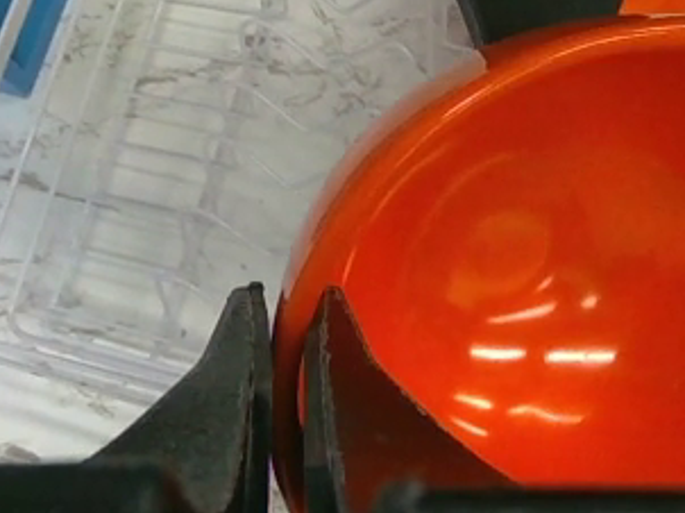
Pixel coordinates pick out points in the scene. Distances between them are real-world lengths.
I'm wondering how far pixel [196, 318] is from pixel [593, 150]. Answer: 31.6 cm.
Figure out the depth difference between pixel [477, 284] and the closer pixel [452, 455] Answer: 10.1 cm.
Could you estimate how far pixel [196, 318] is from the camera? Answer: 45.7 cm.
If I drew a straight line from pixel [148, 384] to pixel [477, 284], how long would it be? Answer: 30.2 cm.
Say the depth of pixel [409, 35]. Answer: 47.3 cm.
